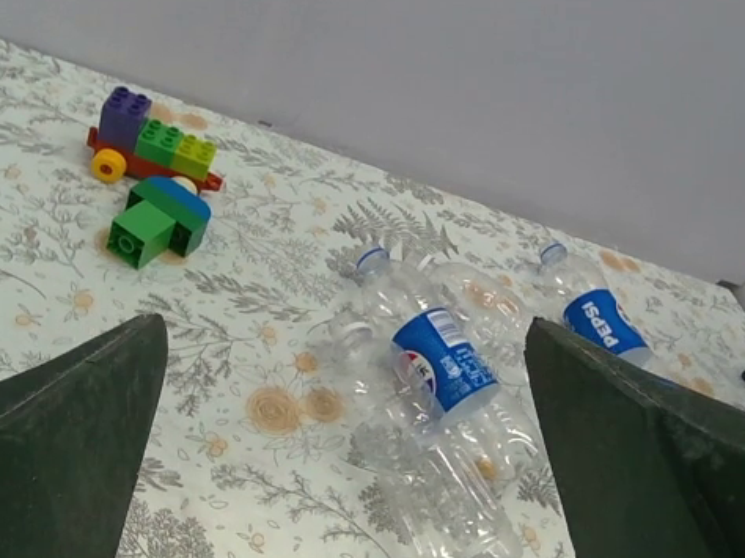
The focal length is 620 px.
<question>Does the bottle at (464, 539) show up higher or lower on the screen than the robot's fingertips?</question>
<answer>lower</answer>
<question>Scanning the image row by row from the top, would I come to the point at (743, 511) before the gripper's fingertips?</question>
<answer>no</answer>
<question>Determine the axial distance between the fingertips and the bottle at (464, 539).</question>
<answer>around 4.3 cm</answer>
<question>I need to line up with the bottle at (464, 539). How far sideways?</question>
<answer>8.0 cm right</answer>
